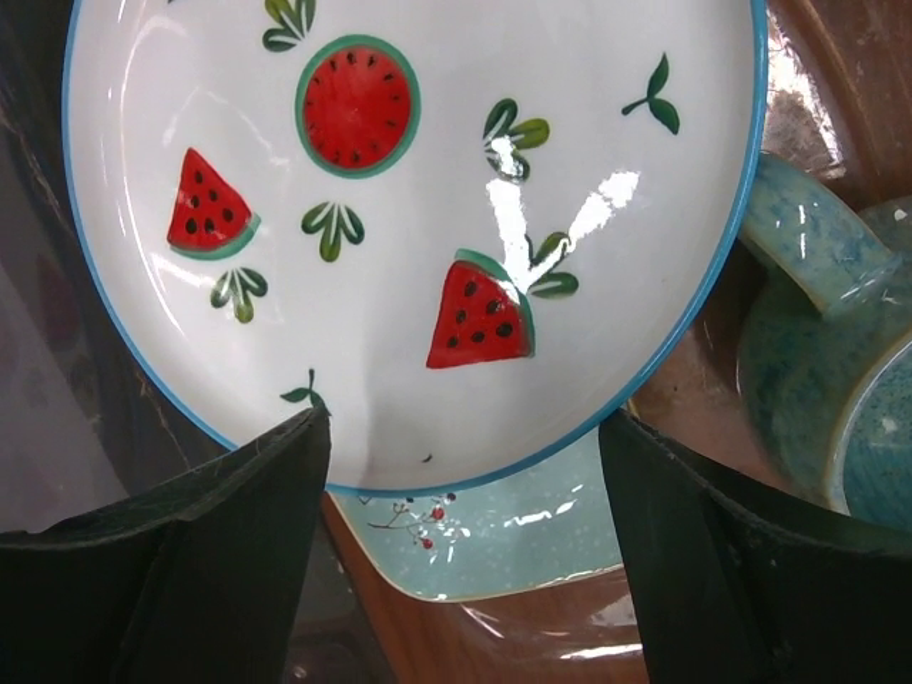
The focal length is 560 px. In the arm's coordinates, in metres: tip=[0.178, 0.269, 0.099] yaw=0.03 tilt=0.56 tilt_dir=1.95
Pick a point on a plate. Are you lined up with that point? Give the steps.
Plate: at (416, 221)
Spot straight below the gripper: (477, 385)
Gap right in the image ≈ -0.023 m
Gap up in the image ≈ 0.047 m
Image right, in the arm's axes = (cos(yaw), sin(yaw)) = (cos(0.03), sin(0.03)) = (1.000, 0.030)
Image up, in the arm's axes = (-sin(yaw), cos(yaw)) = (-0.030, 1.000)
Move = gap right * image right + gap up * image up = -0.023 * (1.000, 0.030) + 0.047 * (-0.030, 1.000) = (-0.024, 0.046) m
Goal = tip + move = (0.178, 0.269) + (-0.024, 0.046) = (0.154, 0.315) m
Length of the move = sqrt((-0.024)^2 + 0.046^2) = 0.052 m
Lined up (within 0.02 m)? 0.052 >= 0.02, so no
